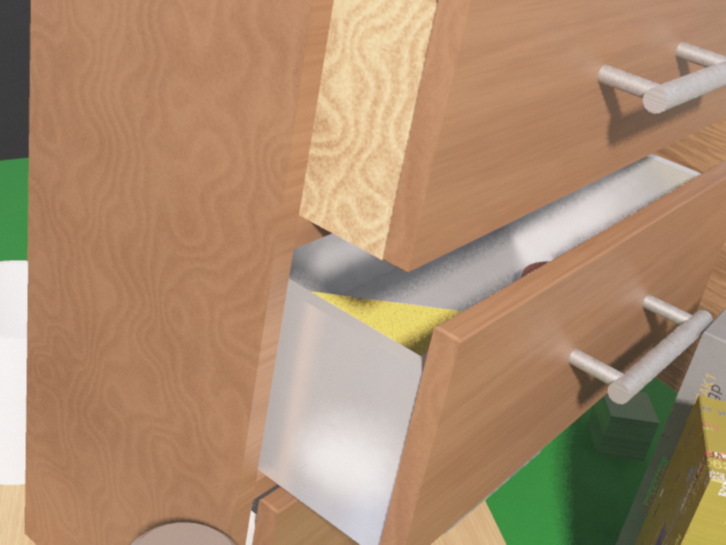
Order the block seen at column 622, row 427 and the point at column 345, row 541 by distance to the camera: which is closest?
The point at column 345, row 541.
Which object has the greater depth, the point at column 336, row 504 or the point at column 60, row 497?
The point at column 60, row 497 is the farther one.
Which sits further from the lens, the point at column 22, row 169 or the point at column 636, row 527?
It's the point at column 22, row 169.
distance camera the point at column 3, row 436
About 605 millimetres from the camera.
